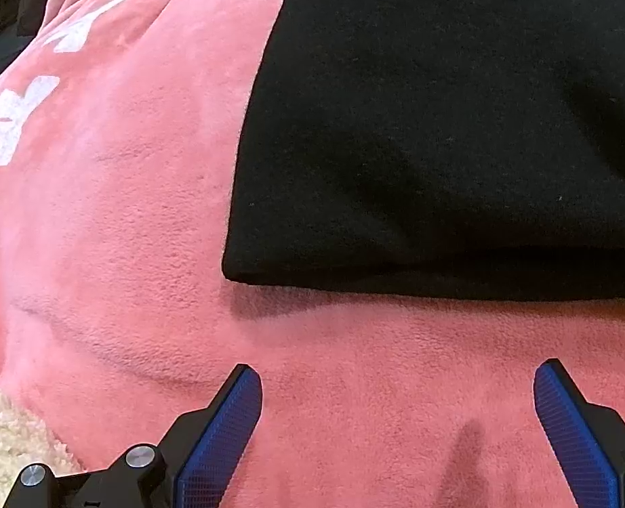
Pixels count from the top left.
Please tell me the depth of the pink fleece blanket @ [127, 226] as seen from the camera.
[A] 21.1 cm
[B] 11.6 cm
A

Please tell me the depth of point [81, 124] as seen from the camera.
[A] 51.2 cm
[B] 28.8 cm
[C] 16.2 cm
B

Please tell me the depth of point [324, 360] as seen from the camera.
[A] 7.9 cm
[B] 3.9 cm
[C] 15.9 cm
C

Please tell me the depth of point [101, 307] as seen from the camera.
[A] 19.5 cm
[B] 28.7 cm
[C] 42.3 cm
A

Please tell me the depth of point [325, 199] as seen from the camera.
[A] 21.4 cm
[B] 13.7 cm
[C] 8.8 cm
B

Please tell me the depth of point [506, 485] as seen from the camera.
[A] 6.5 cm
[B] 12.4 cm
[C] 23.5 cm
B

